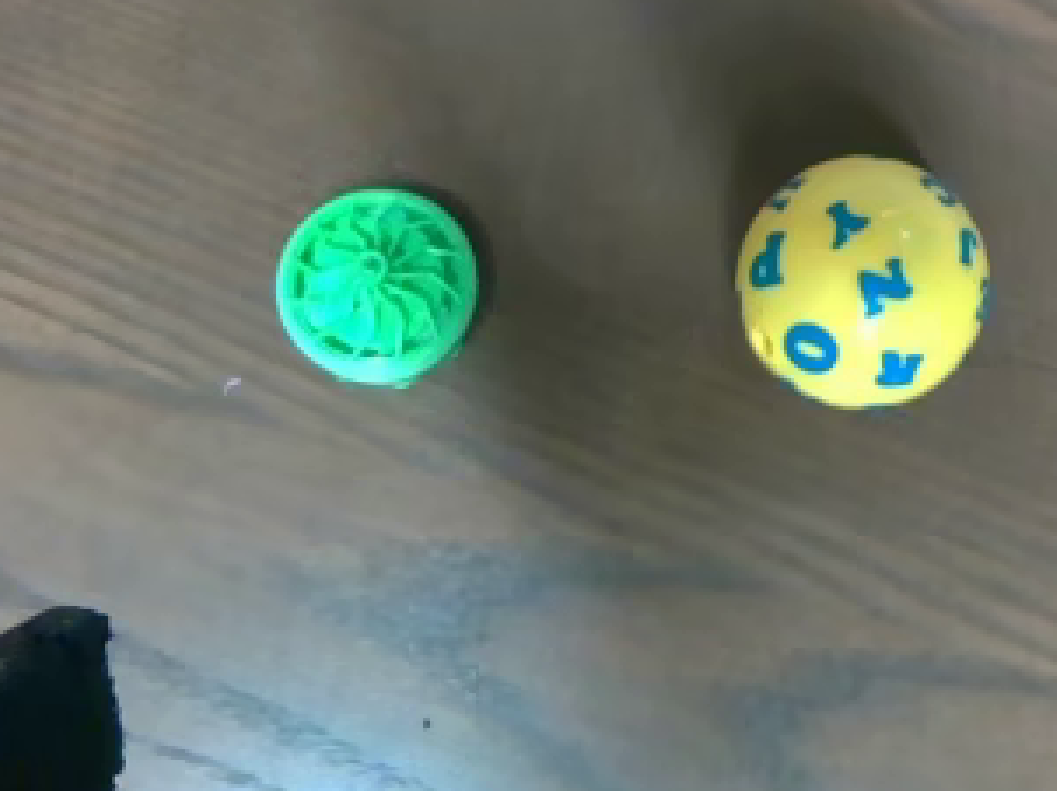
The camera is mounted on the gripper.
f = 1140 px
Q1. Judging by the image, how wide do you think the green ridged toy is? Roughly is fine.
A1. Roughly 51 mm

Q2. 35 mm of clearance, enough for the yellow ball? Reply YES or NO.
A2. NO

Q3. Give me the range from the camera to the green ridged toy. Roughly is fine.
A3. Roughly 295 mm

